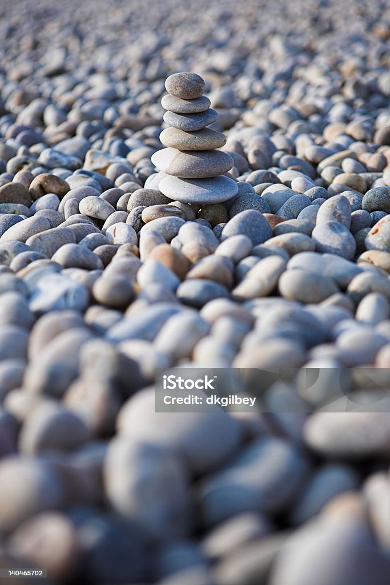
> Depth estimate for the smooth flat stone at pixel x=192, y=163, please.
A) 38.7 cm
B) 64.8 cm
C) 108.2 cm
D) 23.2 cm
C
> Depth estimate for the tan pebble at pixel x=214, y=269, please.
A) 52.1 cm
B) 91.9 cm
B
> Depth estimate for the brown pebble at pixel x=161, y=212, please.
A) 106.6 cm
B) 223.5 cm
A
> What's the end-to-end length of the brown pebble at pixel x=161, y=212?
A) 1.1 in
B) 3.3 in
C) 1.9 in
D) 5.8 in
C
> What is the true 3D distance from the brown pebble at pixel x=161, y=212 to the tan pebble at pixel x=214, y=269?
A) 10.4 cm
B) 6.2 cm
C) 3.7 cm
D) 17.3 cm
D
